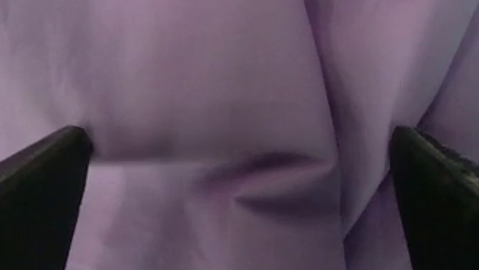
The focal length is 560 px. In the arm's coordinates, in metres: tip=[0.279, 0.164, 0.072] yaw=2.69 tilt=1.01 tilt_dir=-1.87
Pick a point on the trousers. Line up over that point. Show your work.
Trousers: at (240, 178)
Going straight down, the gripper lands at: (238, 138)
Gap right in the picture ≈ 0.000 m
Gap up in the picture ≈ -0.010 m
Picture right, in the arm's axes = (cos(yaw), sin(yaw)) = (cos(2.69), sin(2.69)) = (-0.900, 0.436)
Picture up, in the arm's axes = (-sin(yaw), cos(yaw)) = (-0.436, -0.900)
Move = gap right × picture right + gap up × picture up = 0.000 × (-0.900, 0.436) + (-0.010) × (-0.436, -0.900) = (0.004, 0.009) m
Target = tip + move = (0.279, 0.164) + (0.004, 0.009) = (0.283, 0.173) m
Distance to move = √(0.004² + 0.009²) = 0.010 m
Lined up to begin with (within 0.02 m)? 0.010 < 0.02, so yes
